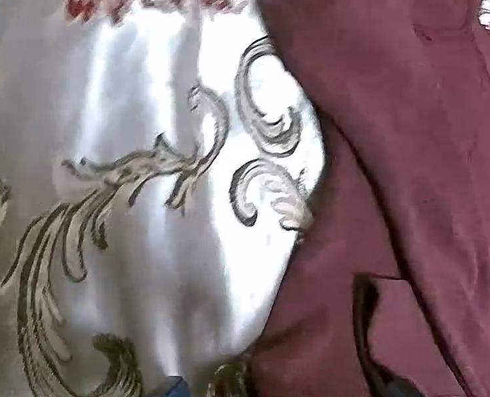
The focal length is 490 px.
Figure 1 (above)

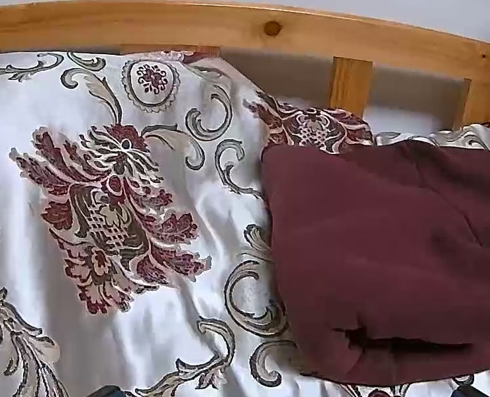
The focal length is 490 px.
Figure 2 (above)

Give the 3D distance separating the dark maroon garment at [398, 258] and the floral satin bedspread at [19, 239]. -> About 23.8 cm.
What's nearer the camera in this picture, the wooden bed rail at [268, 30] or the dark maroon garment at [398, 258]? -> The dark maroon garment is nearer the lens.
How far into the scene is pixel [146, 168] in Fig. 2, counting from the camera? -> 41.9 cm, roughly.
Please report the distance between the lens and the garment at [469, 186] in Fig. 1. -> Maybe 32.8 cm.
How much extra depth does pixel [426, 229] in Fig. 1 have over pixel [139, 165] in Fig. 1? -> I'd say 10.0 cm.
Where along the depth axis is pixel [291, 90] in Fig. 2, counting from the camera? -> Maybe 61.0 cm.
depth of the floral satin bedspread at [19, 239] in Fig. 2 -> Estimated at 28.5 cm.
